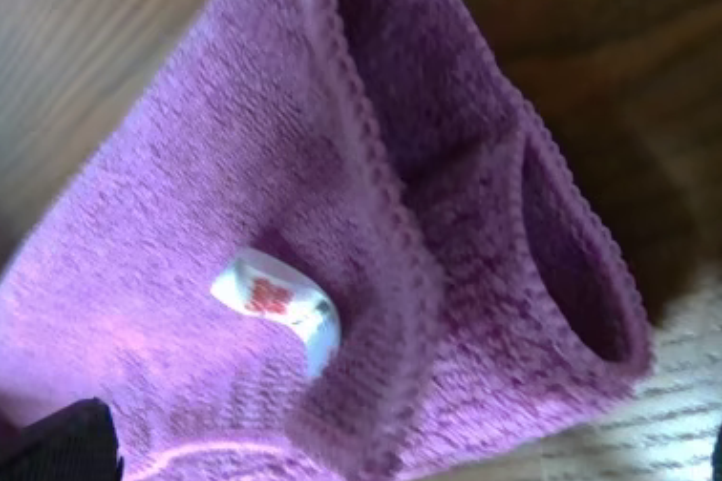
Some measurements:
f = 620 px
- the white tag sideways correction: 0.029 meters to the left.
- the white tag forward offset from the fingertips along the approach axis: 0.031 meters.
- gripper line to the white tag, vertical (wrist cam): 0.012 meters up.
